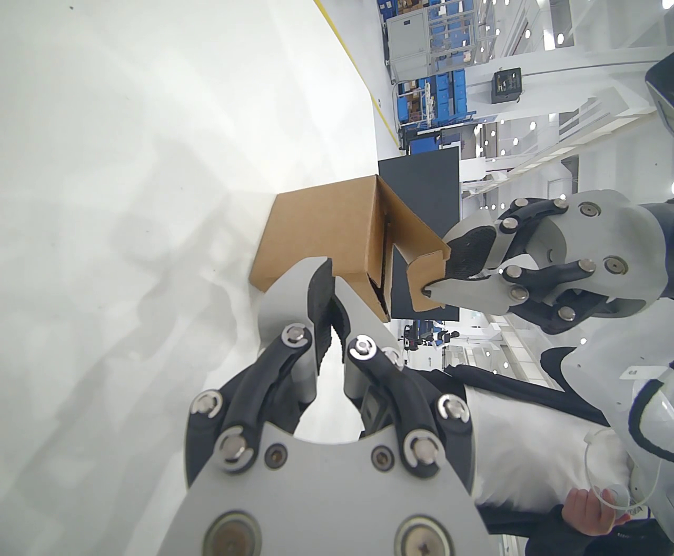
Query: Checking: how far is the surface at <113, 404> from my camera right now? (Unit: mm)
Result: around 96 millimetres
Query: Checking: how far is the surface at <89, 58> from my camera right now? (Unit: mm)
Result: around 89 millimetres
Query: Checking: how far is the surface at <462, 36> from my camera right now? (Unit: mm)
Result: around 4141 millimetres
